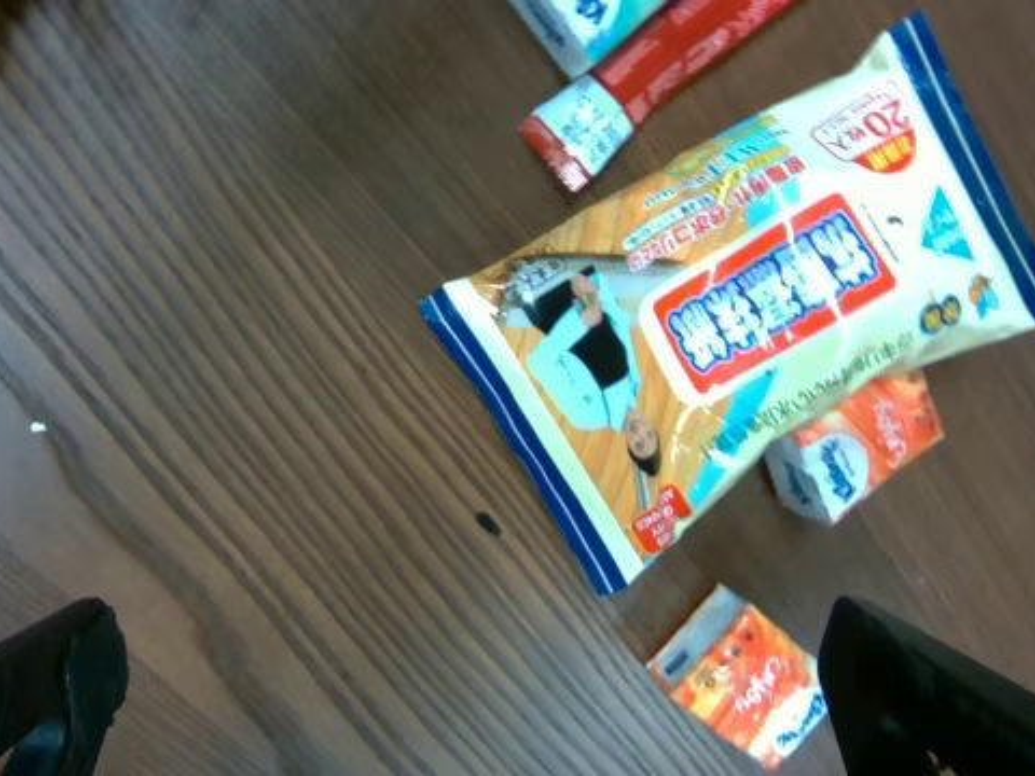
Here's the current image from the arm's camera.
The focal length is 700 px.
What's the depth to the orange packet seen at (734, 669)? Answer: 294 millimeters
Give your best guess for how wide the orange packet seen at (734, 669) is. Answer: 51 millimeters
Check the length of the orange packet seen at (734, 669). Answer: 71 millimeters
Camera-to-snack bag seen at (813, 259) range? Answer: 258 millimeters
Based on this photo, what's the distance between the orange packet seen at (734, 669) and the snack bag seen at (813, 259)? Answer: 171 millimeters
